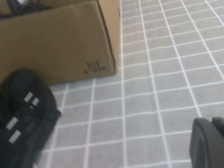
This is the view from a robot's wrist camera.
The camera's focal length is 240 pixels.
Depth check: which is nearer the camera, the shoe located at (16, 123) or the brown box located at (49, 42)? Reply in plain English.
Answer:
The shoe is closer.
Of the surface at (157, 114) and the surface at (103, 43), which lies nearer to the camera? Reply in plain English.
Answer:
The surface at (157, 114).
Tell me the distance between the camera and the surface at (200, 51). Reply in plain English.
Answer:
About 40.7 cm from the camera.
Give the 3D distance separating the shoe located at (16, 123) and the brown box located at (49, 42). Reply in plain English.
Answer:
Looks like 13.4 cm.
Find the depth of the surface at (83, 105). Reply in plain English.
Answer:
About 37.0 cm.
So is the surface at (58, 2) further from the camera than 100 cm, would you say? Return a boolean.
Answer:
False
